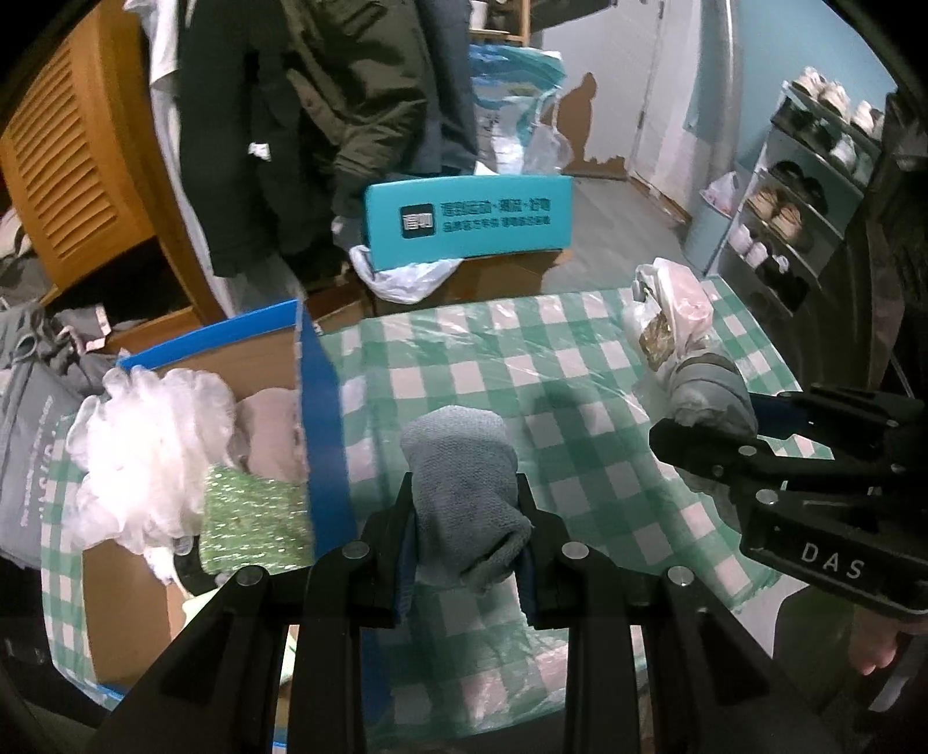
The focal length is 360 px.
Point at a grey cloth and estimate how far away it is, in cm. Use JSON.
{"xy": [471, 530], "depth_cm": 8.5}
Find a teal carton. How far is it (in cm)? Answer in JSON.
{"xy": [459, 216], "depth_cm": 48.7}
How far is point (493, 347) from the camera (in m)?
0.366
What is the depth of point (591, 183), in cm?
145.5
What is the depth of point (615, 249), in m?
1.125
